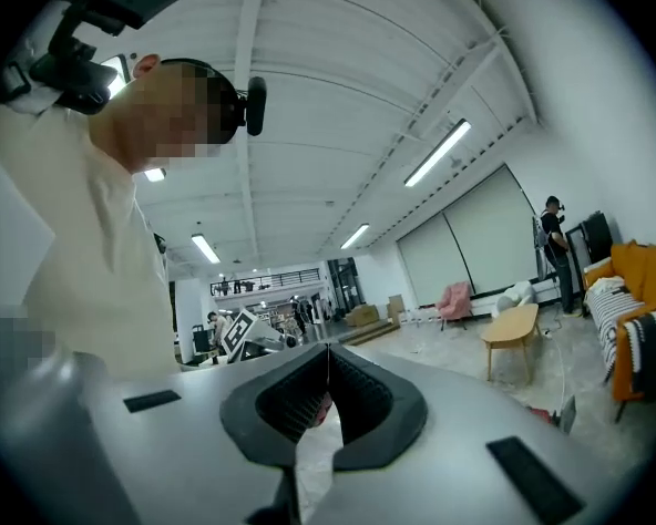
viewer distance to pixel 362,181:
2.54 meters.
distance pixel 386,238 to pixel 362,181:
2.99 meters.
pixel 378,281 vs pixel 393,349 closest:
Pixel 393,349.
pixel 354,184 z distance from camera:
2.58 meters.
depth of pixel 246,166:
1.54 meters.
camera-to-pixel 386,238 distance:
5.18 meters.
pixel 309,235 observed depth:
3.93 meters.
